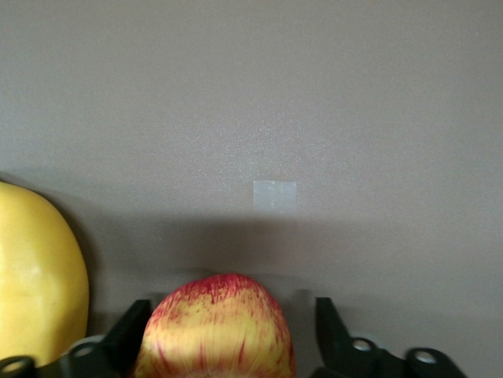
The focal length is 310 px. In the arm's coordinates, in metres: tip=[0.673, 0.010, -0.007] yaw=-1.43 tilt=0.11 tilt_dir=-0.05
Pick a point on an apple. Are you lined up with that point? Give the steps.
Apple: at (221, 326)
Spot straight below the gripper: (234, 307)
Gap right in the picture ≈ -0.003 m
Gap up in the picture ≈ 0.010 m, after correcting for the viewing angle (in raw pixels, the point is below the landing spot)
Picture right, in the arm's axes = (cos(yaw), sin(yaw)) = (cos(-1.43), sin(-1.43)) = (0.140, -0.990)
Picture up, in the arm's axes = (-sin(yaw), cos(yaw)) = (0.990, 0.140)
Move = gap right × picture right + gap up × picture up = -0.003 × (0.140, -0.990) + 0.010 × (0.990, 0.140) = (0.009, 0.004) m
Target = tip + move = (0.673, 0.010) + (0.009, 0.004) = (0.682, 0.014) m
Distance to move = √(0.009² + 0.004²) = 0.010 m
Lined up (within 0.02 m)? 0.010 < 0.02, so yes
